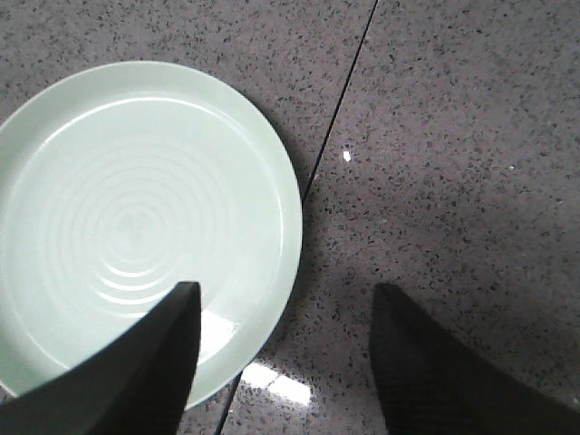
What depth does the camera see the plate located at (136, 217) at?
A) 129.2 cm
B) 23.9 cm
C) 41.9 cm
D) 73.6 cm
B)
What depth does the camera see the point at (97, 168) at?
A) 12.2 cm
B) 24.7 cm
B)
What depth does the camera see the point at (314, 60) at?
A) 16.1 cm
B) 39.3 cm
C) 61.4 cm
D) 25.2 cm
D)
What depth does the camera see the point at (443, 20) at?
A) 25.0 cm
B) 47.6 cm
A)
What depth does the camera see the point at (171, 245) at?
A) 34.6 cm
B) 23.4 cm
B)
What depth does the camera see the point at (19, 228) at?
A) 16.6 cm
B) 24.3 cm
B)
